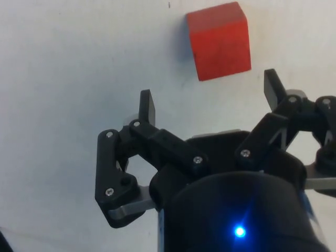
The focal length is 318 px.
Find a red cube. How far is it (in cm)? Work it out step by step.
Location: (218, 40)
Endpoints: (191, 47), (248, 34)
Apparent span = sqrt((248 - 191)**2 + (47 - 34)**2) = 58 px
Real span ~ 5.0 cm
Distance = focal length * real span / apparent span = 318 * 5.0 / 58 = 27.4 cm
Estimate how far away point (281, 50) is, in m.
0.340
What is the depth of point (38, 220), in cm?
51.3
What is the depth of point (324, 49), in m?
0.340
